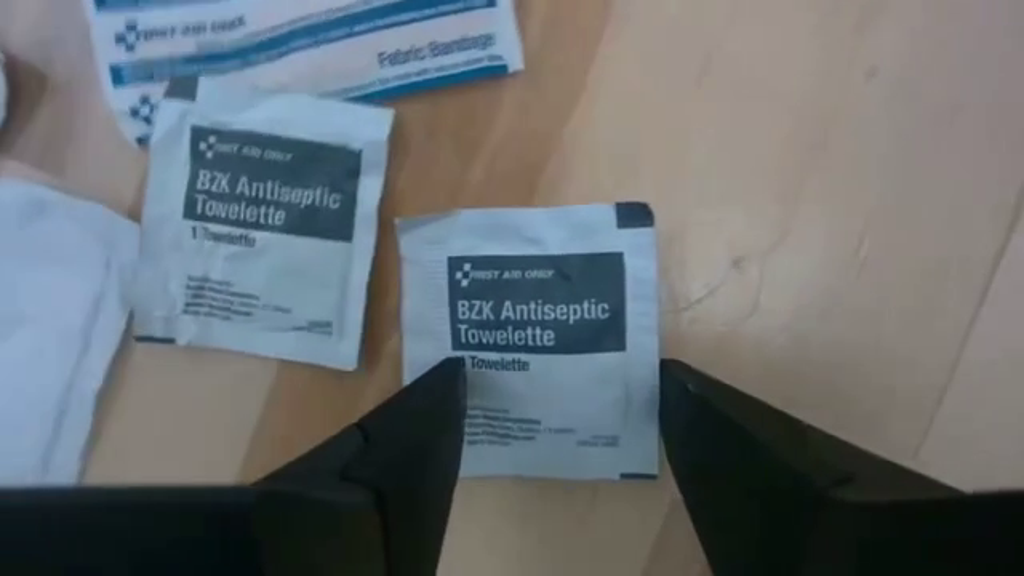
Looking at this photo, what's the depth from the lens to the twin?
3.9 inches
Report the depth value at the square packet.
3.9 inches
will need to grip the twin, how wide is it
1.8 inches
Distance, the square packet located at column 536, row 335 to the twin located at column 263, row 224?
2.2 inches
